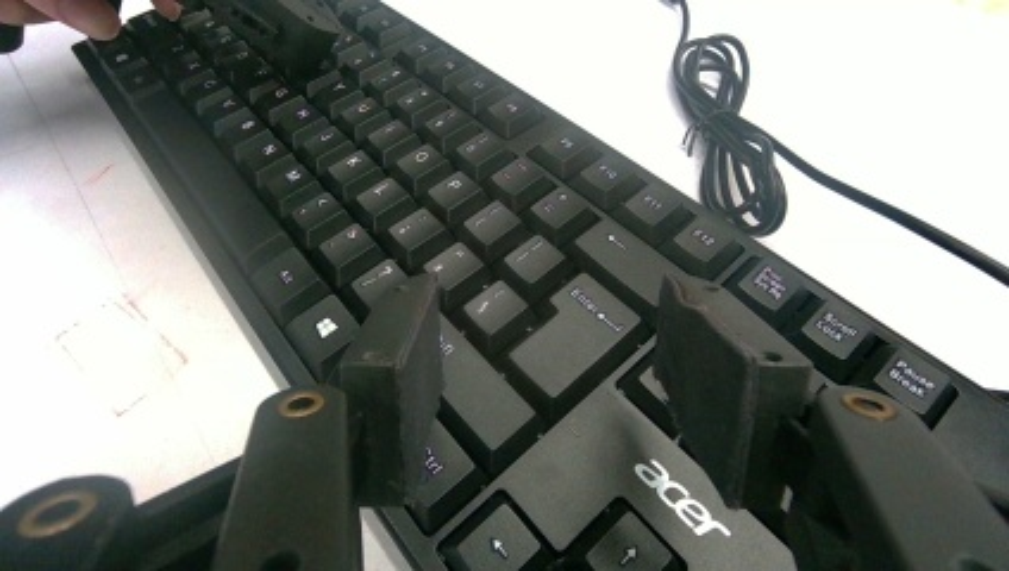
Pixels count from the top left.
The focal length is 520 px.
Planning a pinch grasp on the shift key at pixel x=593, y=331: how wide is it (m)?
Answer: 0.019 m
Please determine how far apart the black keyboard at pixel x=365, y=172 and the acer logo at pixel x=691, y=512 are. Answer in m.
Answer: 0.138 m
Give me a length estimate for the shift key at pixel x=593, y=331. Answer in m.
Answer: 0.035 m
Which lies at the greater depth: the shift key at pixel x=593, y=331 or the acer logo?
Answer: the shift key
